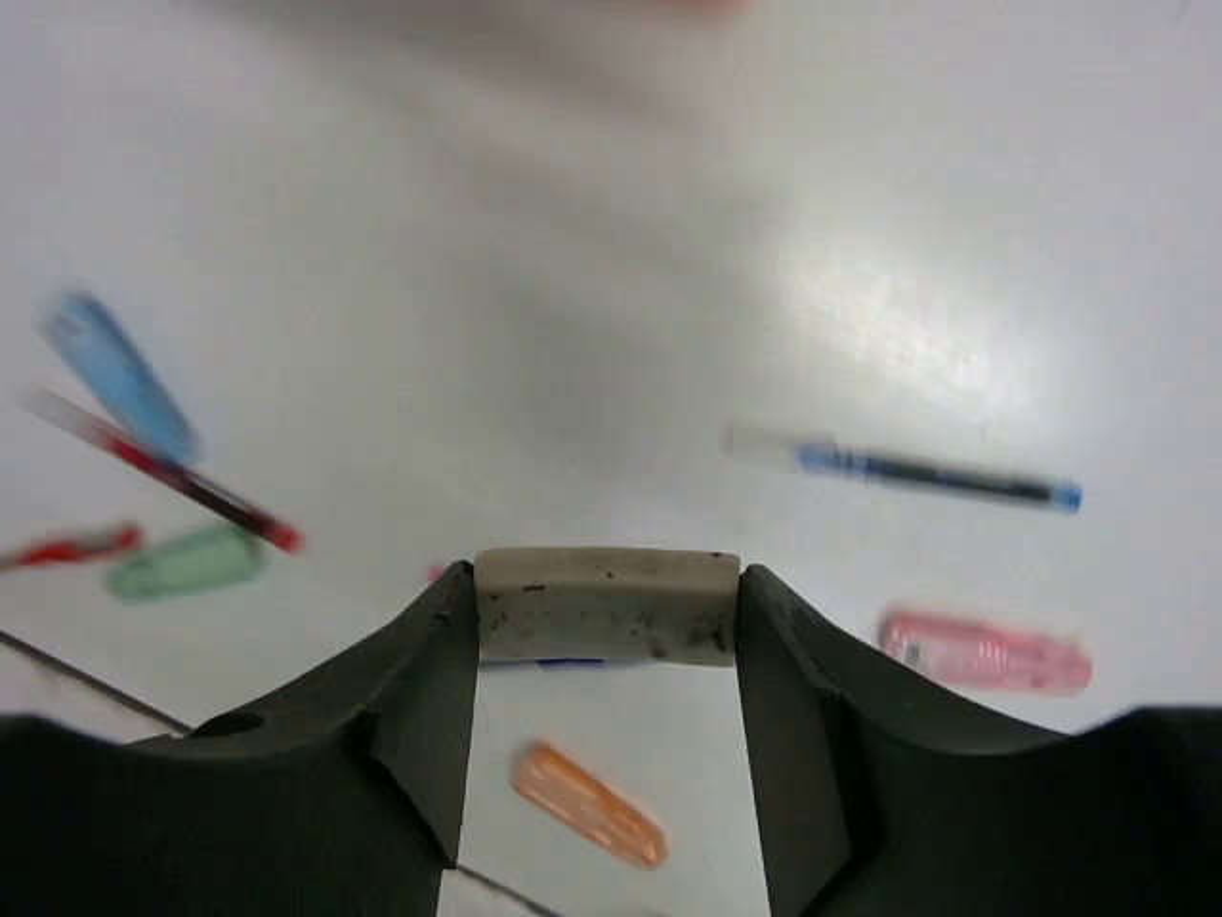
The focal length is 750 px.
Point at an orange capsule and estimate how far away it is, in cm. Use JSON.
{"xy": [579, 801], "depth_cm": 36.4}
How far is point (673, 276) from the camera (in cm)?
29.9
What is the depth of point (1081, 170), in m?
0.269
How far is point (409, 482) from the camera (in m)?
0.339
